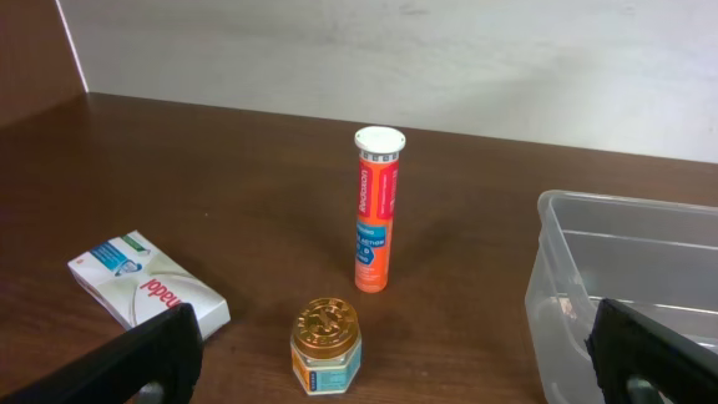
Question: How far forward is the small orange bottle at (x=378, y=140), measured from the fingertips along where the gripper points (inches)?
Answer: 7.5 in

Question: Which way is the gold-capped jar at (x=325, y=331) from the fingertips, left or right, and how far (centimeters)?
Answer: left by 4.3 cm

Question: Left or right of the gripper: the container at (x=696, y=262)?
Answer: right

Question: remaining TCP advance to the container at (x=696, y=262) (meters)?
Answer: 0.187 m

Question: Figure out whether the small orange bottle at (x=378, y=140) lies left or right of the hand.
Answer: left

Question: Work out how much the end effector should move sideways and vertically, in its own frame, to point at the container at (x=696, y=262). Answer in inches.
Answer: right by 9.3 in, down by 5.0 in

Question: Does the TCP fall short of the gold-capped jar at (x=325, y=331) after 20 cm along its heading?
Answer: no

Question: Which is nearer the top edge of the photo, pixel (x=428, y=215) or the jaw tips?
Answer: pixel (x=428, y=215)

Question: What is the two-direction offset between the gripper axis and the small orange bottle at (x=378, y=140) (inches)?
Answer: left by 0.6 in, down by 1.0 in

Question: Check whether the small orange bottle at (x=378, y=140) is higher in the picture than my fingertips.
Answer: yes

